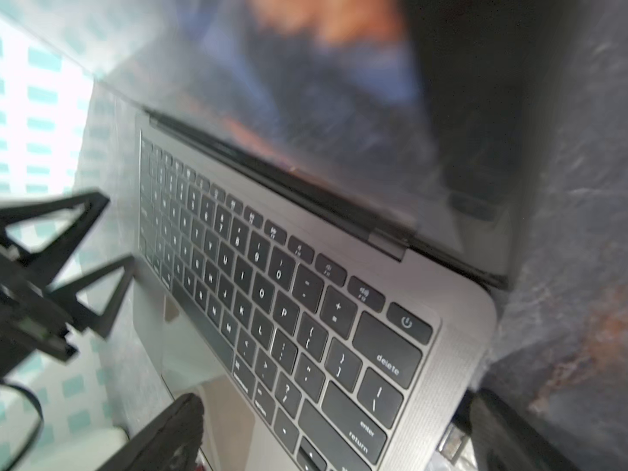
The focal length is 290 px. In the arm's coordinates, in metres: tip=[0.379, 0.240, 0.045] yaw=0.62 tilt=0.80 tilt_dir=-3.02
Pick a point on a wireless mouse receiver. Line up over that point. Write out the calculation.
Wireless mouse receiver: at (452, 441)
Where the gripper would land: (386, 379)
Gap right in the picture: about 0.026 m
Gap up in the picture: about -0.014 m
Picture right, in the arm's axes = (cos(yaw), sin(yaw)) = (cos(0.62), sin(0.62)) = (0.814, 0.581)
Picture up, in the arm's axes = (-sin(yaw), cos(yaw)) = (-0.581, 0.814)
Move = gap right * picture right + gap up * picture up = 0.026 * (0.814, 0.581) + (-0.014) * (-0.581, 0.814) = (0.029, 0.004) m
New position = tip + move = (0.379, 0.240) + (0.029, 0.004) = (0.408, 0.244) m
Distance to move = sqrt(0.029^2 + 0.004^2) = 0.029 m
Lined up before the move (within 0.02 m)? 0.029 >= 0.02, so no
